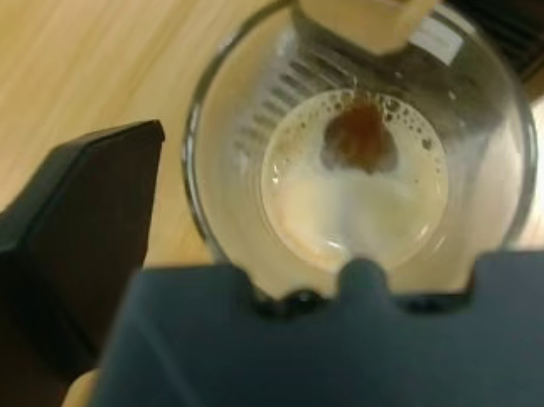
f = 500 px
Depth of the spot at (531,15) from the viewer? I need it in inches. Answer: Maybe 3.6 in.
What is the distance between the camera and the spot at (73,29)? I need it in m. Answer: It's about 0.225 m away.
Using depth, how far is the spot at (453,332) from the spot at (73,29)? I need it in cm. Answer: Estimated: 22.2 cm.
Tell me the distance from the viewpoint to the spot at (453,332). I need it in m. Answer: Close to 0.050 m.
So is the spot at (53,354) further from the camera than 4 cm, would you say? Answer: Yes.
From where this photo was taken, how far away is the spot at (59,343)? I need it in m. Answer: Looks like 0.092 m.
